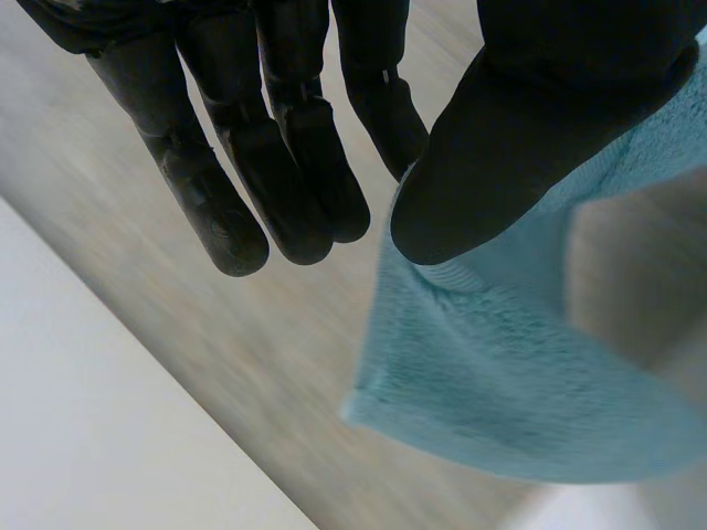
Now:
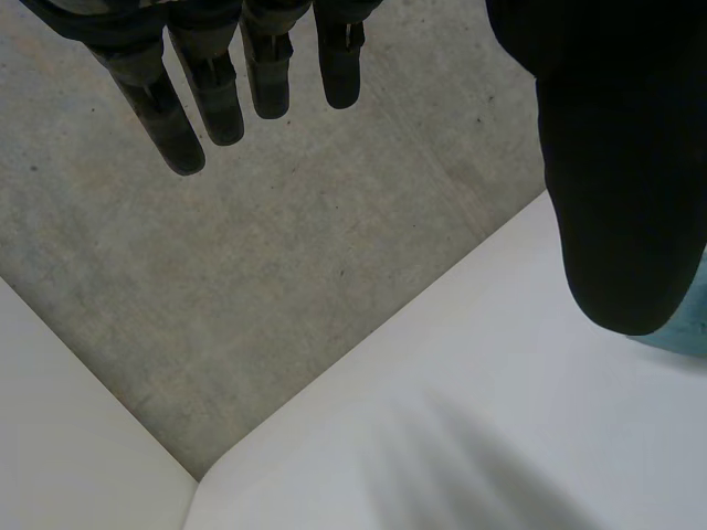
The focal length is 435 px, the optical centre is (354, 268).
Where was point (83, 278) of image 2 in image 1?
[273, 397]
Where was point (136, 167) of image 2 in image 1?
[311, 272]
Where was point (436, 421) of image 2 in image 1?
out of view
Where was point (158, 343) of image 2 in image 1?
[356, 463]
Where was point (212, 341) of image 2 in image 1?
[415, 455]
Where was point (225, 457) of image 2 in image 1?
out of view
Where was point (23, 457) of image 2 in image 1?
out of view
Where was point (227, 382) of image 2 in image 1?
[438, 503]
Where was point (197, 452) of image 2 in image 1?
out of view
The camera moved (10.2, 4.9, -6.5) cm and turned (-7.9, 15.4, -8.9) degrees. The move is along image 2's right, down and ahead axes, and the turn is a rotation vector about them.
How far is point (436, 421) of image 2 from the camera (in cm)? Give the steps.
Same point in image 1: out of view, so can't triangulate
Depth ≈ 37.2 cm
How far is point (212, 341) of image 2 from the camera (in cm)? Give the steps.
Same point in image 1: (415, 455)
Lens distortion: small
Without the rotation = (415, 455) rotated by (7.9, -15.4, 8.9) degrees = (274, 386)
Parallax in x = 274 - 212 = 62 px
Pixels from centre = 274 - 354 = -80 px
Depth = (focal length · move right - pixels from centre · move ahead) / parallax = (435 · 10.2 - (-80) · (-6.5)) / 62 = (4437 - 520) / 62 = 3917 / 62 = 63.2 cm
